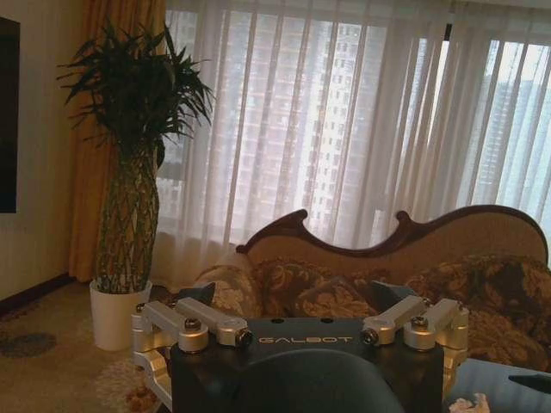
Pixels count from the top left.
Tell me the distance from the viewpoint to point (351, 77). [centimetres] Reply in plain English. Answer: Along the camera's viewing axis, point (351, 77) is 239.4 centimetres out.
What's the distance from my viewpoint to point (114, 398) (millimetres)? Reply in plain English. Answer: The estimated depth of point (114, 398) from the camera is 1519 millimetres.
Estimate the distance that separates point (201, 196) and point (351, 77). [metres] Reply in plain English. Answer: The Euclidean distance from point (201, 196) to point (351, 77) measures 1.399 metres.
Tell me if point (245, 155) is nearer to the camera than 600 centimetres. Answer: Yes
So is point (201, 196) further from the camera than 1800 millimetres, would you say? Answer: Yes
